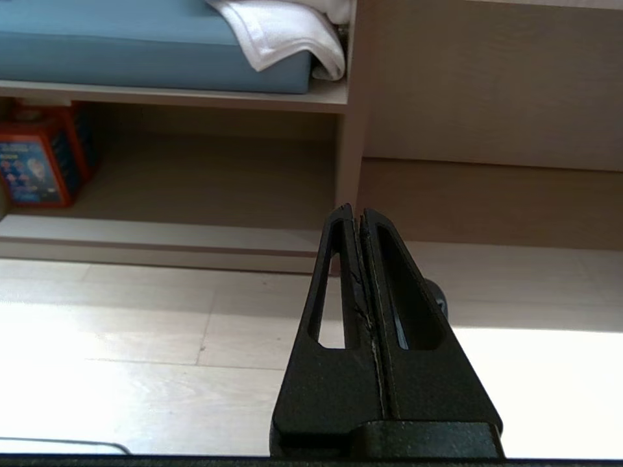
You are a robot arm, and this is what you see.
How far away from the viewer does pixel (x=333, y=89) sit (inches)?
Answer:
29.6 in.
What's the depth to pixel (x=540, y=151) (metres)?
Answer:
1.323 m.
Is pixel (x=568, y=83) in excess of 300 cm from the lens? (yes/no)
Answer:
No.
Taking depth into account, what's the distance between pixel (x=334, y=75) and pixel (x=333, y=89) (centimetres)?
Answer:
2.5 cm.
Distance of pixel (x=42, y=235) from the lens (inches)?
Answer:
38.0 in.
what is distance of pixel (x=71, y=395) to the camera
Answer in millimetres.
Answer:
763 mm.
